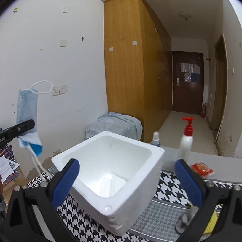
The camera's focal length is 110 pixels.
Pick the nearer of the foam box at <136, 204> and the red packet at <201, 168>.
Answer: the foam box
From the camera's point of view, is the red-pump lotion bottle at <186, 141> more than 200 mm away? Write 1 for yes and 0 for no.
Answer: 1
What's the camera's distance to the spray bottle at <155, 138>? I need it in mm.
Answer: 366 mm
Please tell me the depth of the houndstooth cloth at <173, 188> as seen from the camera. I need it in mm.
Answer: 278 mm
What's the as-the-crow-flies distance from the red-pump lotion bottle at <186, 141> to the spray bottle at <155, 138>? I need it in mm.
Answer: 109 mm
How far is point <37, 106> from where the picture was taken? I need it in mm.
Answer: 854 mm
